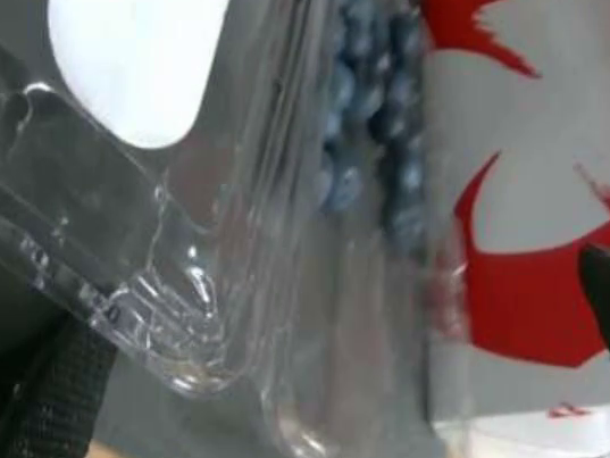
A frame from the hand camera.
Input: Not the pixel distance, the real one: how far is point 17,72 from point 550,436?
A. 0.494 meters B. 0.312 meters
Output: B
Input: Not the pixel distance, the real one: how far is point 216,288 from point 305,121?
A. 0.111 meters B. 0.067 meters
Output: B
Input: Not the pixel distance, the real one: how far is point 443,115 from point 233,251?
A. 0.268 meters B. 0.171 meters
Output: A
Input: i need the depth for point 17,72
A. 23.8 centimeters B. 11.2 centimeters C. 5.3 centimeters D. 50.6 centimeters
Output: B
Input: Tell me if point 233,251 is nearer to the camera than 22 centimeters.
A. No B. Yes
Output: B
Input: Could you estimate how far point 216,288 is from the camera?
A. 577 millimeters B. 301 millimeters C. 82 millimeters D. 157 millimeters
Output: D
